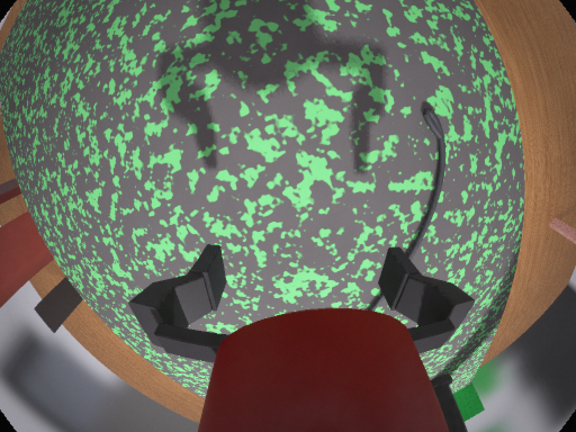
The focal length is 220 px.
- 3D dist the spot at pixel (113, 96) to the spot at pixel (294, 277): 20.8 cm
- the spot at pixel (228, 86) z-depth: 11.4 cm
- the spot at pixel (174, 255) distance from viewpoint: 16.2 cm
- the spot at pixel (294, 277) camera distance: 16.7 cm
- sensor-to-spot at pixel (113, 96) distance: 11.0 cm
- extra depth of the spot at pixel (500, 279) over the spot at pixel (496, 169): 5.0 cm
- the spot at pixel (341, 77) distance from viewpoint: 11.1 cm
